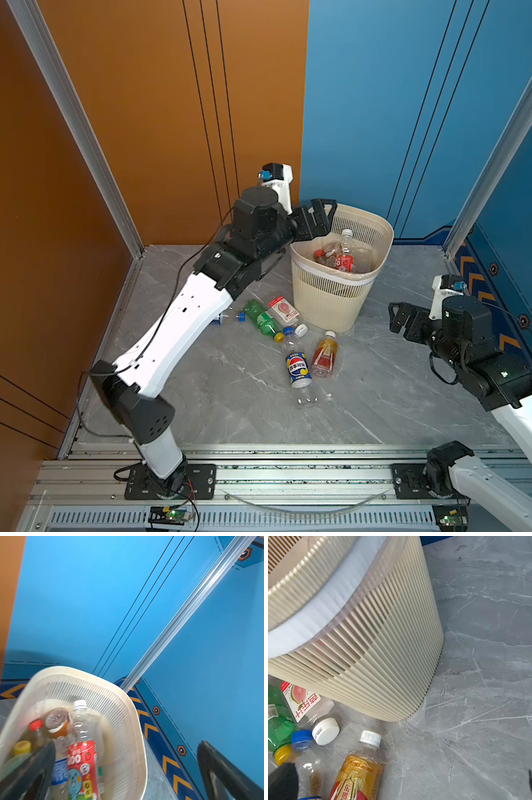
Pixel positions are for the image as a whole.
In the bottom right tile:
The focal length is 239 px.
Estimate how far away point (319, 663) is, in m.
0.199
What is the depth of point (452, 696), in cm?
38.2
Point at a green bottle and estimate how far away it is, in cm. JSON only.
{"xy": [268, 719], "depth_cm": 39.9}
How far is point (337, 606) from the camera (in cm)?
17.3
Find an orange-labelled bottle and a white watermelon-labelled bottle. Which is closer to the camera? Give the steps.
Orange-labelled bottle: at (354, 793), depth ≈ 30.4 cm
White watermelon-labelled bottle: at (306, 704), depth ≈ 40.5 cm
Comparison: 30.4 < 40.5
Answer: orange-labelled bottle
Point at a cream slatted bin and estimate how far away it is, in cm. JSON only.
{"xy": [376, 638], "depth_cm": 22.9}
